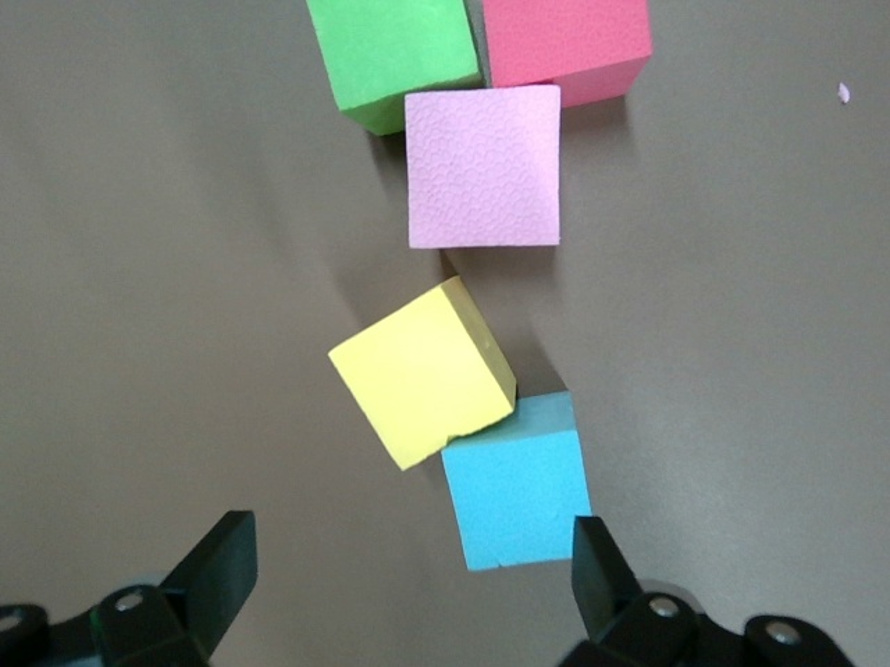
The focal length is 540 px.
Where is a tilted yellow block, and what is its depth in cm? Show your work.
Position in the image: (422, 373)
Edges: (392, 314), (465, 435)
Span in pixels = sqrt((465 - 392)^2 + (435 - 314)^2) = 141 px
True span: about 6.1 cm
Depth = focal length * true span / span in pixels = 540 * 6.1 / 141 = 23.4 cm
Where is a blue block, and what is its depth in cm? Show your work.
Position in the image: (515, 480)
Edges: (450, 497), (584, 470)
Span in pixels = sqrt((584 - 450)^2 + (497 - 470)^2) = 137 px
True span: about 5.9 cm
Depth = focal length * true span / span in pixels = 540 * 5.9 / 137 = 23.3 cm
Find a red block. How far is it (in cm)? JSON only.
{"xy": [566, 50], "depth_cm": 20.1}
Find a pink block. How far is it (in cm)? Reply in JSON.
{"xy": [486, 167], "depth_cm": 20.9}
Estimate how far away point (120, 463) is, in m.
0.332
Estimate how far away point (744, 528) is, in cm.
28.2
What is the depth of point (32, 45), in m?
0.292
